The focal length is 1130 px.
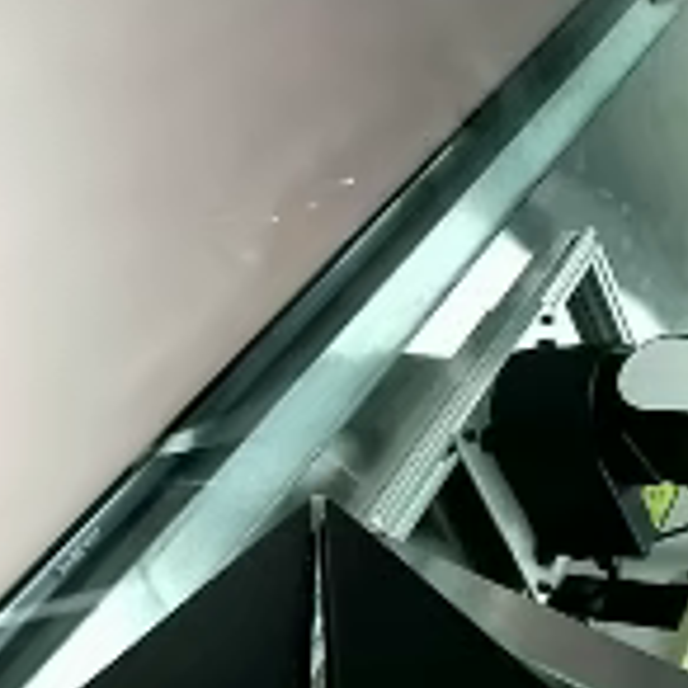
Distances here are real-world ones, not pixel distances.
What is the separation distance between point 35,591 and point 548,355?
0.37 m

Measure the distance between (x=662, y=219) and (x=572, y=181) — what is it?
0.15 metres

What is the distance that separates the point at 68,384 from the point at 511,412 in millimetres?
311

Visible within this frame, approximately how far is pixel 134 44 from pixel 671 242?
595 mm

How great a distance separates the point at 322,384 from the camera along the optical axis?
0.64 m

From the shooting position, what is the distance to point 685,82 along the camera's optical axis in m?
1.04

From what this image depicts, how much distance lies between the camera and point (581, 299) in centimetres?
85.4

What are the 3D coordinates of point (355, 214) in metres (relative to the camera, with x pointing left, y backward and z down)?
(-0.007, -0.679, -0.078)

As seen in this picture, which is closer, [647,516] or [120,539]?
[120,539]

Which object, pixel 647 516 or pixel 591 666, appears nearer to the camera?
pixel 591 666

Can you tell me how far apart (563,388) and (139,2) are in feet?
1.11

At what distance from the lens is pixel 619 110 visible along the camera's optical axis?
937mm

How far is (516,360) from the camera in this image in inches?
29.11

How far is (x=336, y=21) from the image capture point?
671mm

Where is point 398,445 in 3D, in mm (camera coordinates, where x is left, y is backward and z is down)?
(-33, -689, 62)

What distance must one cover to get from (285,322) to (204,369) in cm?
7.2

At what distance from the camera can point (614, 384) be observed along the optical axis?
68.4 centimetres

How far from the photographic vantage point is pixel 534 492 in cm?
72.4

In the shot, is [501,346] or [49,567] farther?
[501,346]

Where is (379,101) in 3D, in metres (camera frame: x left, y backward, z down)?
(-0.022, -0.701, -0.150)

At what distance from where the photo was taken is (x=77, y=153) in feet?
1.69
